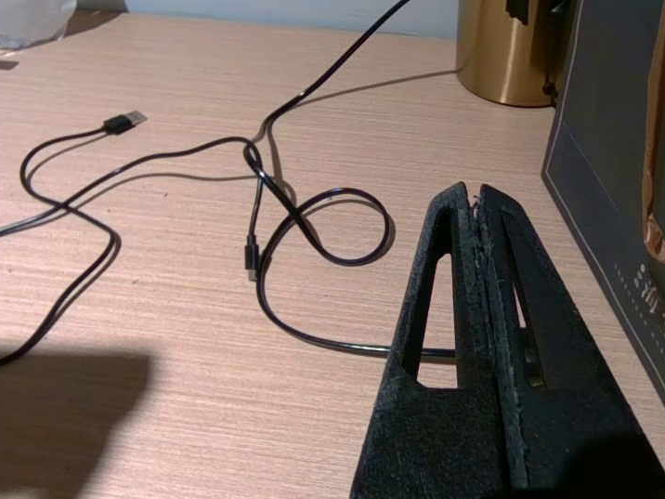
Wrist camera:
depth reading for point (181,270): 40.0 cm
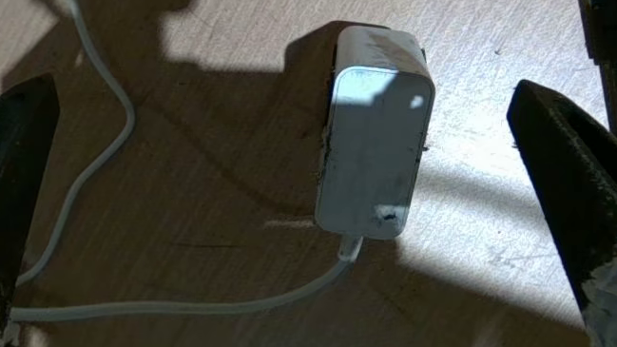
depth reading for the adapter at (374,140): 17.7 cm
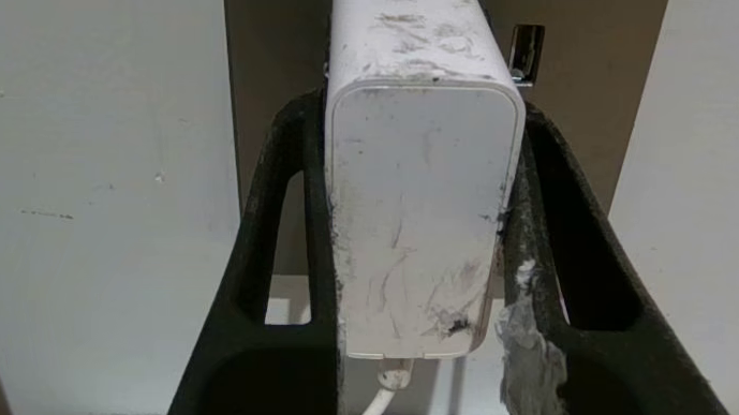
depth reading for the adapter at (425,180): 11.1 cm
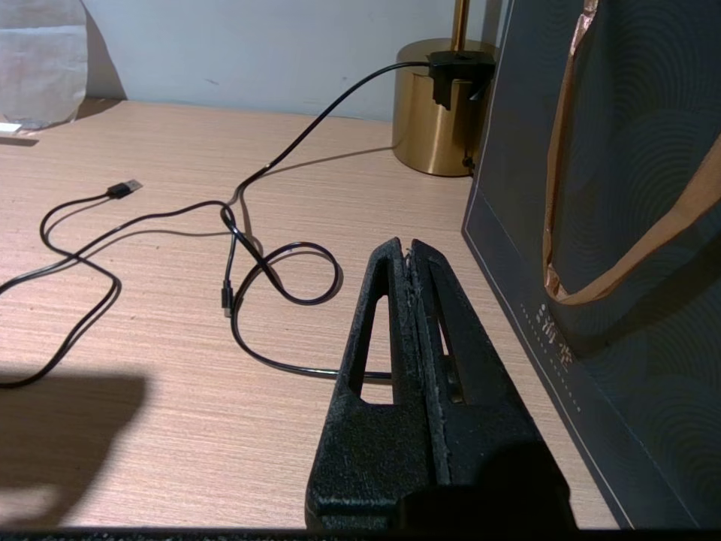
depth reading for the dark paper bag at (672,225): 16.4 cm
